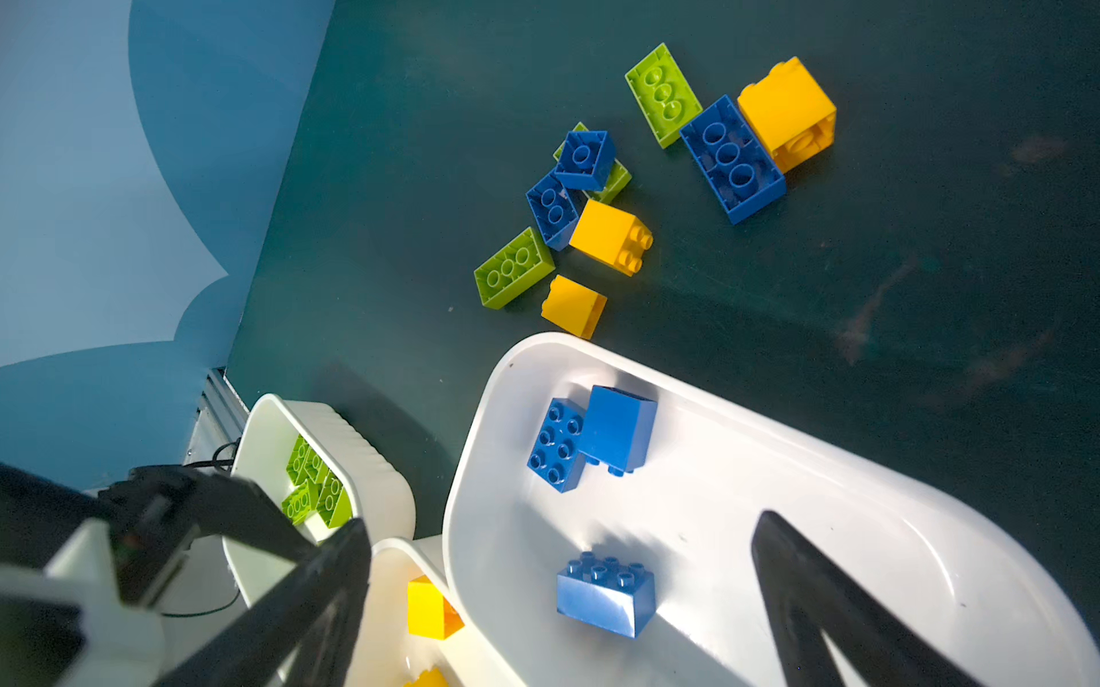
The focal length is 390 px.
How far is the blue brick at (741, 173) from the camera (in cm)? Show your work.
True size ≈ 6.9 cm
Edge pixels: (703, 111), (762, 207)
Size in pixels = √((762 - 703)² + (207 - 111)²) = 113 px
Distance from the camera = focal length · true size / size in pixels = 390 · 6.9 / 113 = 23.8 cm
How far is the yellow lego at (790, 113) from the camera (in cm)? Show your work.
True size ≈ 4.7 cm
Edge pixels: (766, 77), (817, 152)
Size in pixels = √((817 - 766)² + (152 - 77)²) = 91 px
Distance from the camera = focal length · true size / size in pixels = 390 · 4.7 / 91 = 20.1 cm
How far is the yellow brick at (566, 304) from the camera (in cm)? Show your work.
True size ≈ 4.0 cm
Edge pixels: (548, 296), (598, 319)
Size in pixels = √((598 - 548)² + (319 - 296)²) = 55 px
Distance from the camera = focal length · true size / size in pixels = 390 · 4.0 / 55 = 28.4 cm
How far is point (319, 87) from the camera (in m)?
0.610
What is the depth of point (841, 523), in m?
0.185
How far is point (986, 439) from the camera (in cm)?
16.6
